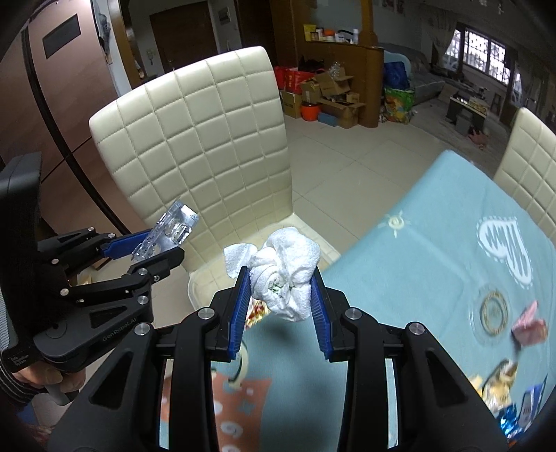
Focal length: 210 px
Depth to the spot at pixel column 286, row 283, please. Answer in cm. About 11 cm from the camera.
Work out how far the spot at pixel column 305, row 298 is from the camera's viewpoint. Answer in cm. 10 cm, roughly.
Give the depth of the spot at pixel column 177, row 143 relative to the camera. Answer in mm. Roughly 367 mm from the viewpoint.
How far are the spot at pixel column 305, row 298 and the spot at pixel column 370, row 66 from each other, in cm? My estimate is 214 cm.
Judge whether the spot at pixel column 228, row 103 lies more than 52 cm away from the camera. no
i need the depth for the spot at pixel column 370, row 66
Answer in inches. The camera is 56 in from the spot at pixel column 370, row 66.
